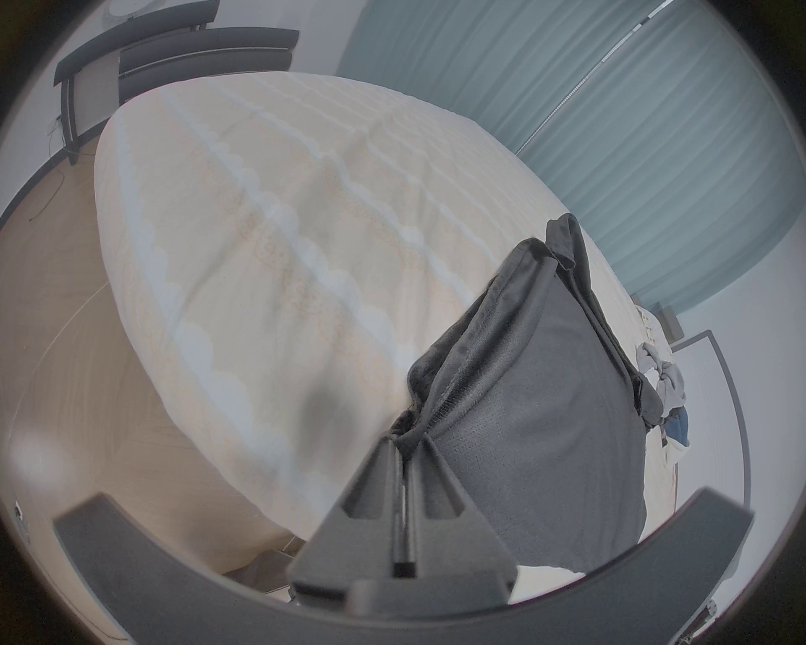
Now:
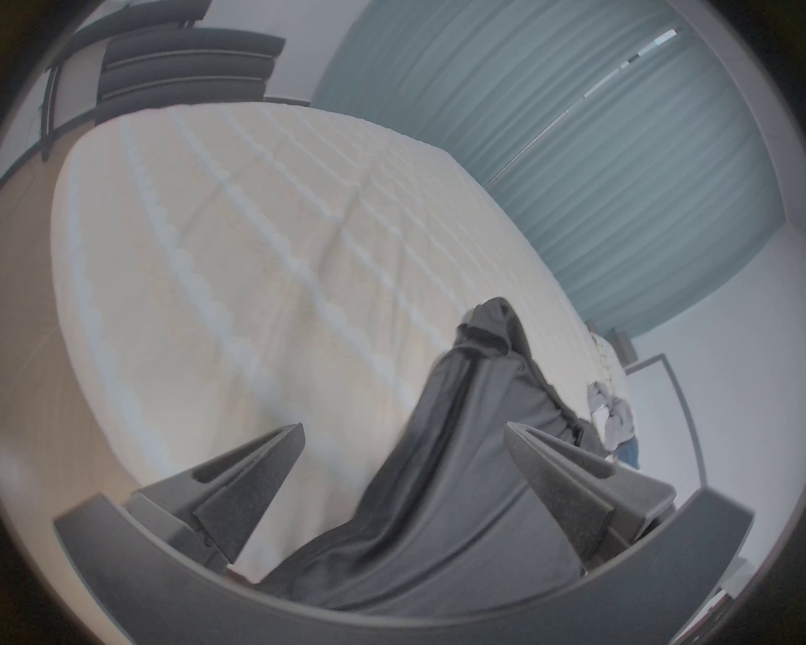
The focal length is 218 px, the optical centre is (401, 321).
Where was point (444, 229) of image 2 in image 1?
[473, 165]
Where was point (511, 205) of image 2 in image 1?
[544, 172]
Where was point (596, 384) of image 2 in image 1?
[645, 346]
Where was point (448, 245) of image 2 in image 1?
[478, 176]
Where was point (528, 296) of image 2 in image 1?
hidden
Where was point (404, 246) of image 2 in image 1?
[431, 163]
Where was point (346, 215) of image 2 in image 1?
[372, 134]
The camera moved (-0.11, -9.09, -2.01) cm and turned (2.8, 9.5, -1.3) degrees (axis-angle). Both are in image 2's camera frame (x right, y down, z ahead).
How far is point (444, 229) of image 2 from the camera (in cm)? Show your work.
Same point in image 1: (473, 165)
Lens distortion: too large to triangulate
Depth by eye ≈ 37.6 cm
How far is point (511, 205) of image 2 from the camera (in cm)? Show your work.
Same point in image 1: (544, 172)
Lens distortion: too large to triangulate
Depth by eye ≈ 124.9 cm
